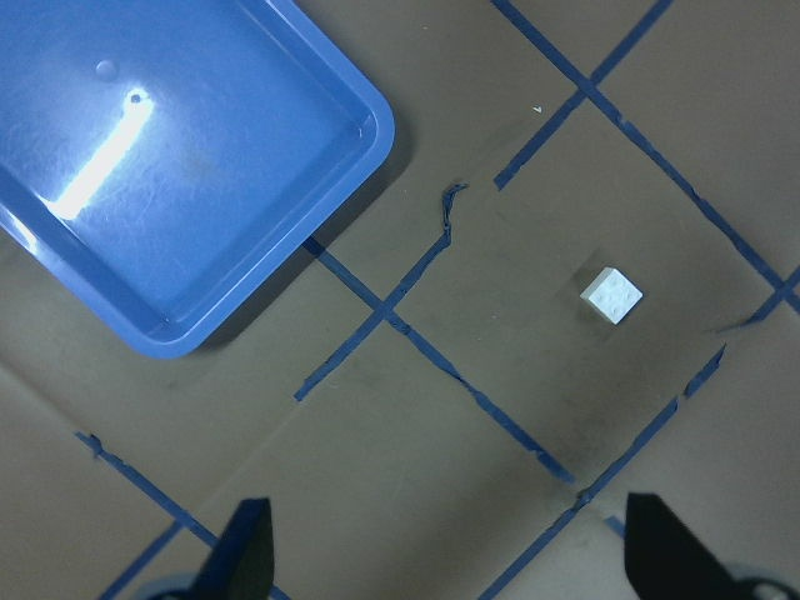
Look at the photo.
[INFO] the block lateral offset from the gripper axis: 15.0 cm right.
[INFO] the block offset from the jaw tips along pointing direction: 30.3 cm.
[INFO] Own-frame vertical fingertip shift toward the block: Up.
